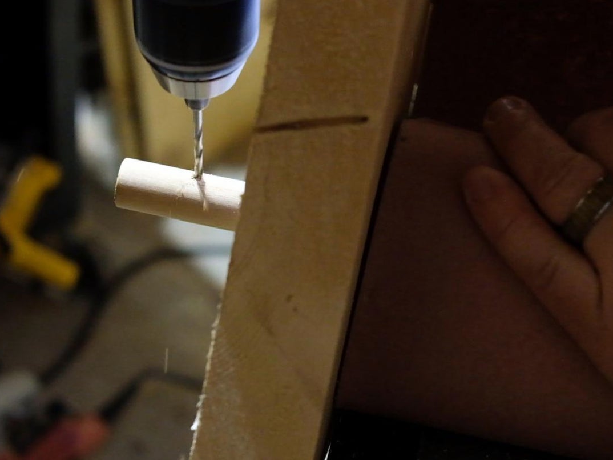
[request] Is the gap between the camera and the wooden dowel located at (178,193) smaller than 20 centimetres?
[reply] no
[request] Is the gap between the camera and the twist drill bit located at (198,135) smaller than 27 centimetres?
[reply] no
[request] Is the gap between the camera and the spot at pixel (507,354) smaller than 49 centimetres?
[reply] yes
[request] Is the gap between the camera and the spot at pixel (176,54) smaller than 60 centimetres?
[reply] yes
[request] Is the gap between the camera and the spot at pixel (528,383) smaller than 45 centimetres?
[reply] yes
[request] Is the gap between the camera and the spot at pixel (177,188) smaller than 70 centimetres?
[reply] yes
